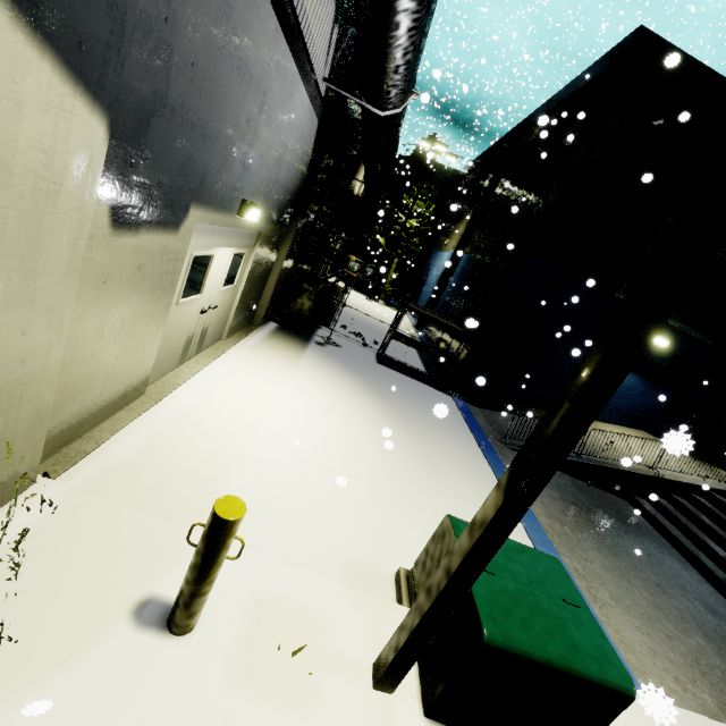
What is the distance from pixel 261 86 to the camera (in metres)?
4.56

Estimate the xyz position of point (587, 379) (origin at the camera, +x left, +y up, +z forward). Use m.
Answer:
(-1.30, -0.10, 2.10)

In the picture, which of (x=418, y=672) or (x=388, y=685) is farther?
(x=418, y=672)

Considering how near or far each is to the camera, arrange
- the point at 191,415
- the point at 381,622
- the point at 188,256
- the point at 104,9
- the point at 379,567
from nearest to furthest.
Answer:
the point at 104,9 < the point at 381,622 < the point at 379,567 < the point at 188,256 < the point at 191,415

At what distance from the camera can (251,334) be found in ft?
30.3

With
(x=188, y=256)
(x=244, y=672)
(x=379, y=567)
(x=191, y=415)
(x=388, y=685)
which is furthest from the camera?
(x=191, y=415)

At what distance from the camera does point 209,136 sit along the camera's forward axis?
154 inches

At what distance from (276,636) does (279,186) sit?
7055 millimetres

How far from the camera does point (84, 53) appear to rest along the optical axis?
1962 millimetres

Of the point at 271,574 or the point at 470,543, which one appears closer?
the point at 470,543

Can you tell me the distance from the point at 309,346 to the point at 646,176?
8.45 meters

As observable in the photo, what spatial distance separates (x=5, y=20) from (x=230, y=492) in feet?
13.3

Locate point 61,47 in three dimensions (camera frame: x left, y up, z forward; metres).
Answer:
(1.52, 1.60, 1.83)

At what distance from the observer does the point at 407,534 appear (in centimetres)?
497

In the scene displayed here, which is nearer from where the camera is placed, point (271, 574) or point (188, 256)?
point (271, 574)

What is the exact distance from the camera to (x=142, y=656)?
2.45 m

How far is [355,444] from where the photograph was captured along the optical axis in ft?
21.5

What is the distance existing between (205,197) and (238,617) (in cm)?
442

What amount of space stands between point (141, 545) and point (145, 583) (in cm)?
36

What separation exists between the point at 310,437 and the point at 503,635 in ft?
13.1

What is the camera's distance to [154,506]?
3678 mm

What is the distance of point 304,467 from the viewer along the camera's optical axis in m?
5.28

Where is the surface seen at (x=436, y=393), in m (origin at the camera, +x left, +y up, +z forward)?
(-2.37, -0.97, 11.77)
